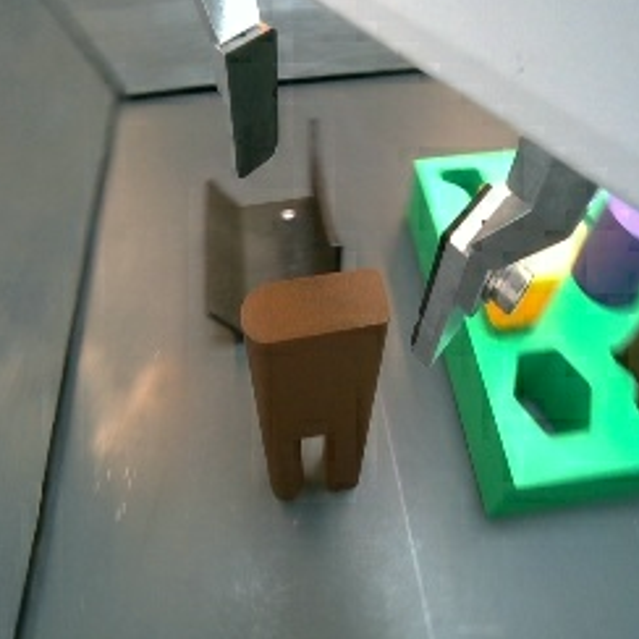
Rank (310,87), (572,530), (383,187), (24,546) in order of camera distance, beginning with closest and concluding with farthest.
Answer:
1. (24,546)
2. (572,530)
3. (383,187)
4. (310,87)

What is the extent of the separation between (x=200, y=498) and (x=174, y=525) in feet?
0.069

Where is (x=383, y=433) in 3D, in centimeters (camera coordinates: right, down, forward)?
(4.8, 6.4, 31.2)

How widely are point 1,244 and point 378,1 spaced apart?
1.178ft

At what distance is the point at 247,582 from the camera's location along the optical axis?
0.263 m

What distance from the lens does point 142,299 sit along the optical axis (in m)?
0.363

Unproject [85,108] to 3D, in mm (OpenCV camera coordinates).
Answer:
(-264, -178, 449)

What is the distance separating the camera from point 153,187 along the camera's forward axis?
0.430 meters

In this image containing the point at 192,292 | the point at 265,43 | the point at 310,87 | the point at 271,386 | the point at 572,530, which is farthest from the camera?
the point at 310,87

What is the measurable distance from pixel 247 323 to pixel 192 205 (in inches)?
11.09

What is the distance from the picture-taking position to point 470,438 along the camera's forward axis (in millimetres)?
301

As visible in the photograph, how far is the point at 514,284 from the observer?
10.8 cm

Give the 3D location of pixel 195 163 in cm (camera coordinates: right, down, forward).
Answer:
(-13.8, -12.9, 44.8)

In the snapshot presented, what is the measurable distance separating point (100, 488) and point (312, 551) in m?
0.155

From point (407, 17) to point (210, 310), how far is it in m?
0.261

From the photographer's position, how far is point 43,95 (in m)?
0.409

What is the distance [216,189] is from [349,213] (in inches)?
5.22

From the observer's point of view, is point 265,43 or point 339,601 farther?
point 339,601

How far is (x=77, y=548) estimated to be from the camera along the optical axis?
26.9cm

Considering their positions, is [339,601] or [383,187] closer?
[339,601]

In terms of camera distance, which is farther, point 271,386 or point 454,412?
point 454,412

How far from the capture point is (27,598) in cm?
25.5

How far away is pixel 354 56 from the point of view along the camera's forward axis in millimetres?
520
